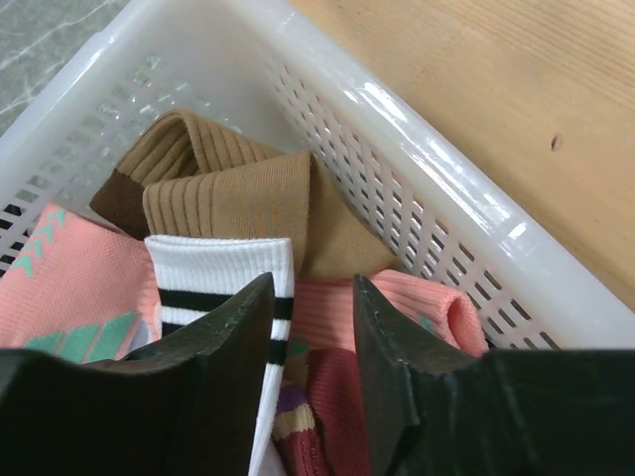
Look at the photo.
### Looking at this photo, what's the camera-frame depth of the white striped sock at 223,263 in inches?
approx. 6.6 inches

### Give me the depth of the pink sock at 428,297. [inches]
approx. 5.4 inches

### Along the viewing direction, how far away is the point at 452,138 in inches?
approx. 8.1 inches

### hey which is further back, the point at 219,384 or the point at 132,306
the point at 132,306

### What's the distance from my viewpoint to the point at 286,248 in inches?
approx. 6.3 inches

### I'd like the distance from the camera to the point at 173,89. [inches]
approx. 7.3 inches

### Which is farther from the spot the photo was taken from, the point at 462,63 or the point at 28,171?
the point at 462,63

